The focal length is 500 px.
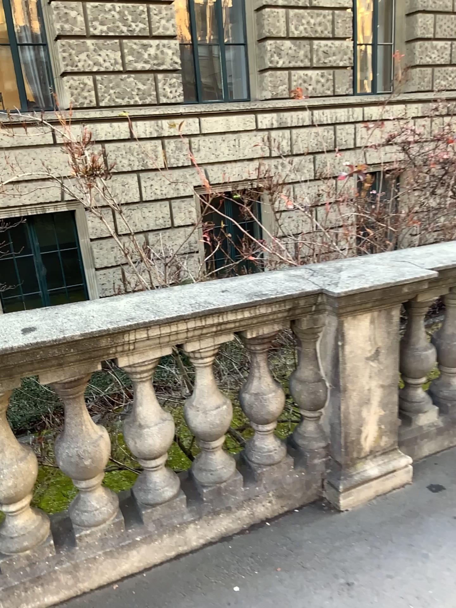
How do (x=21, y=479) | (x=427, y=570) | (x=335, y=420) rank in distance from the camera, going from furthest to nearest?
(x=335, y=420), (x=427, y=570), (x=21, y=479)

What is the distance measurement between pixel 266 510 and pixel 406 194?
70.0 inches

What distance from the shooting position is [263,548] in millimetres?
2033

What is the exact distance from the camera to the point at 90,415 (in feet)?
6.09

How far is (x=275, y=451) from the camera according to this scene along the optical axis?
220 centimetres

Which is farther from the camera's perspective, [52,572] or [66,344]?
[52,572]

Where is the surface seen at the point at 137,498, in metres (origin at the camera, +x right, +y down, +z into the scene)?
(-0.35, 0.78, 1.94)

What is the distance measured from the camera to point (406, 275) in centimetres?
202

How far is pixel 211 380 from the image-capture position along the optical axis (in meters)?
2.02

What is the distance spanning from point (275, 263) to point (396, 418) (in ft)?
3.22

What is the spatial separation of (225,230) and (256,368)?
0.98 metres

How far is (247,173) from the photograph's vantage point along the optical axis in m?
3.17

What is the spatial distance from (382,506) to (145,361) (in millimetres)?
1286

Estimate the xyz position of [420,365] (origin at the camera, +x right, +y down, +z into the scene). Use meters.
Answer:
(0.95, 0.34, 2.47)

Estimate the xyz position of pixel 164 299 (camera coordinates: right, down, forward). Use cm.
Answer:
(-23, 1, 182)

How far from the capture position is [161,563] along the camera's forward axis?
200 cm

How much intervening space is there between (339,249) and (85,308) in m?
1.20

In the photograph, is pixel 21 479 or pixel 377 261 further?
pixel 377 261

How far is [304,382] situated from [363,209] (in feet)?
3.00

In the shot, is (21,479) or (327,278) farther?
(327,278)

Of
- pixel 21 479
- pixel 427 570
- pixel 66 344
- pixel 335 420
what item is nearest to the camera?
pixel 66 344

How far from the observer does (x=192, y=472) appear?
2115 millimetres

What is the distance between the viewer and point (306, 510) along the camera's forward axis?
7.36 ft
